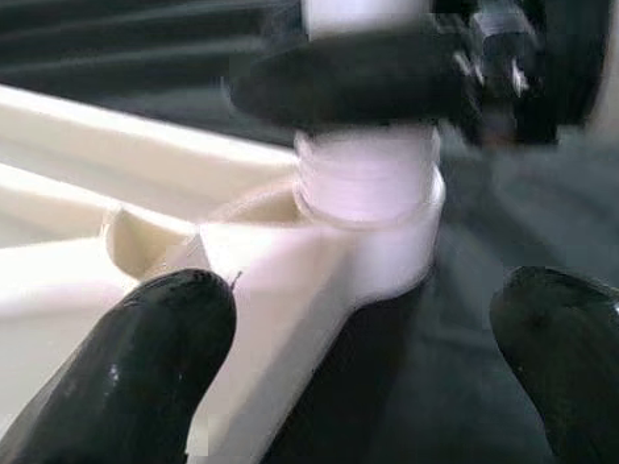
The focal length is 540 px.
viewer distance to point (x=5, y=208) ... 24.1 centimeters
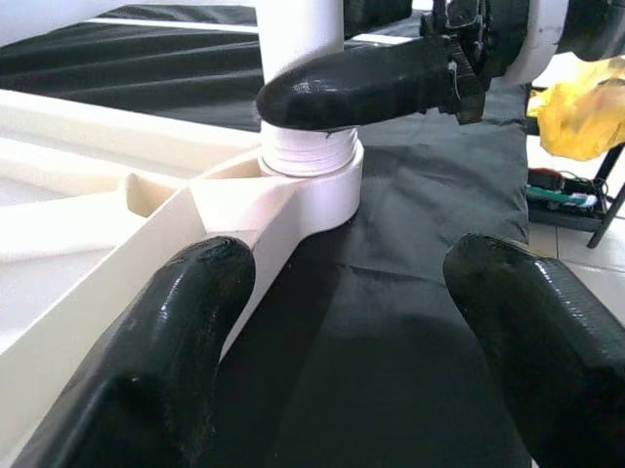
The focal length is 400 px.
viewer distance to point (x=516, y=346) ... 7.2 centimeters
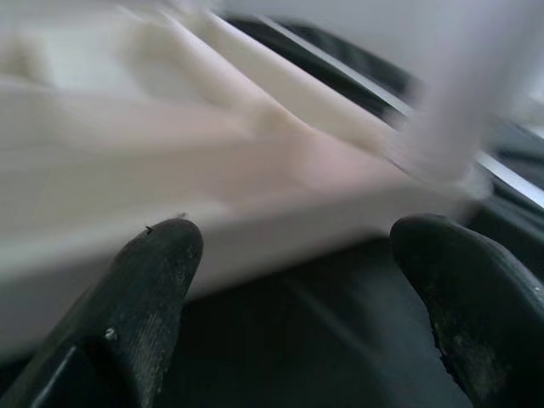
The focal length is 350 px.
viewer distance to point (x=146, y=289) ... 6.5 centimeters
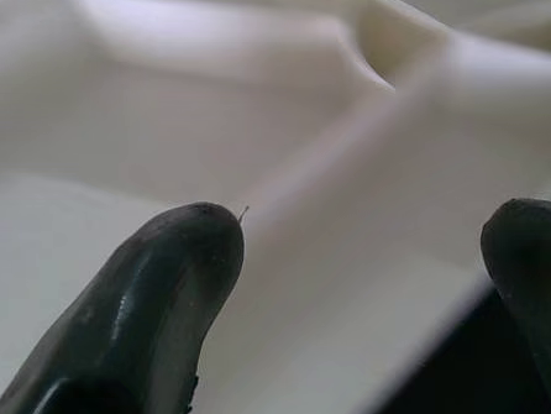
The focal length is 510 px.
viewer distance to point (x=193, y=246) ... 7.9 centimeters
